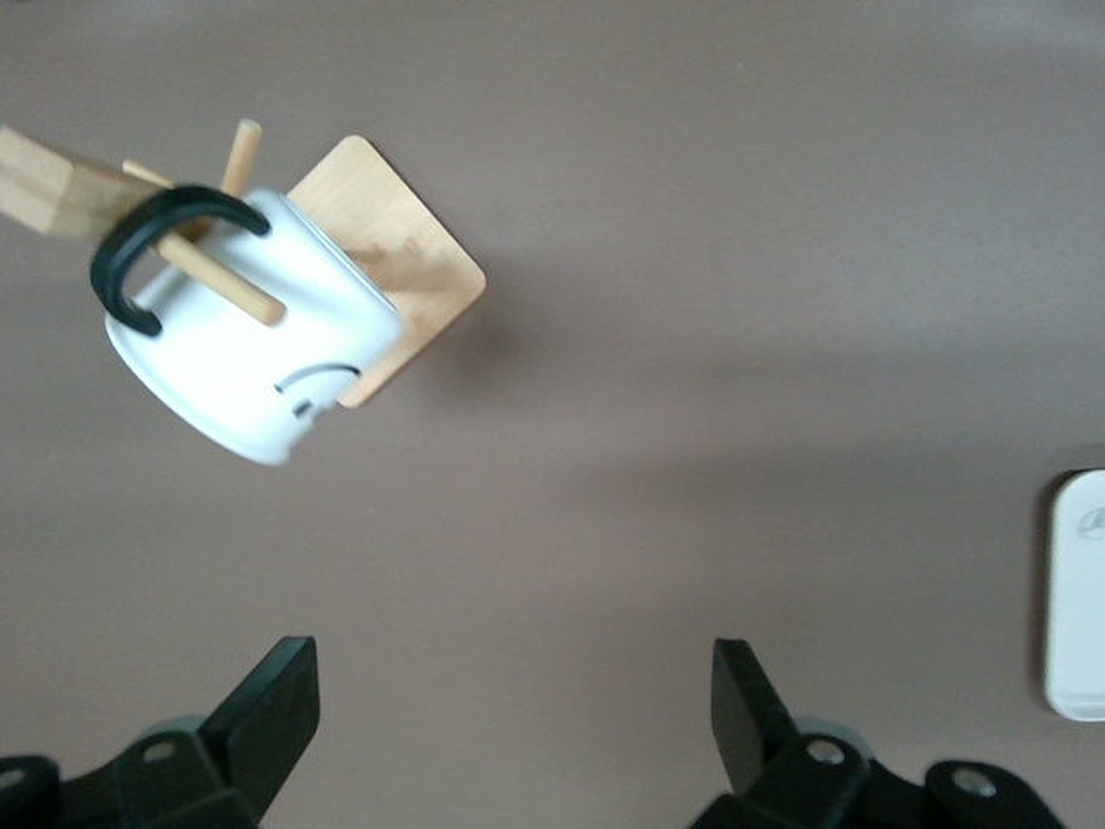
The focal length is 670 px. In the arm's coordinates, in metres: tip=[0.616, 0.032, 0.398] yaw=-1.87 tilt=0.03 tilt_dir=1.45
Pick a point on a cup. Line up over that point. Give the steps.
Cup: pixel (247, 380)
Going straight down, the gripper lands at: (559, 451)
Error right in the image ≈ -0.112 m
Error up in the image ≈ 0.071 m
Image right, in the arm's axes = (cos(yaw), sin(yaw)) = (cos(-1.87), sin(-1.87)) = (-0.295, -0.956)
Image up, in the arm's axes = (-sin(yaw), cos(yaw)) = (0.956, -0.295)
Move = error right × image right + error up × image up = -0.112 × (-0.295, -0.956) + 0.071 × (0.956, -0.295) = (0.101, 0.086) m
Goal = tip + move = (0.616, 0.032) + (0.101, 0.086) = (0.717, 0.118) m
Distance to move = √(0.101² + 0.086²) = 0.133 m
Lined up to begin with (within 0.02 m)? 0.133 ≥ 0.02, so no
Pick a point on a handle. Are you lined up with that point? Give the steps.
Handle: pixel (163, 211)
Going straight down, the gripper lands at: (559, 451)
Error right in the image ≈ -0.123 m
Error up in the image ≈ 0.130 m
Image right, in the arm's axes = (cos(yaw), sin(yaw)) = (cos(-1.87), sin(-1.87)) = (-0.295, -0.956)
Image up, in the arm's axes = (-sin(yaw), cos(yaw)) = (0.956, -0.295)
Move = error right × image right + error up × image up = -0.123 × (-0.295, -0.956) + 0.130 × (0.956, -0.295) = (0.161, 0.079) m
Goal = tip + move = (0.616, 0.032) + (0.161, 0.079) = (0.777, 0.111) m
Distance to move = √(0.161² + 0.079²) = 0.179 m
Lined up (within 0.02 m)? 0.179 ≥ 0.02, so no
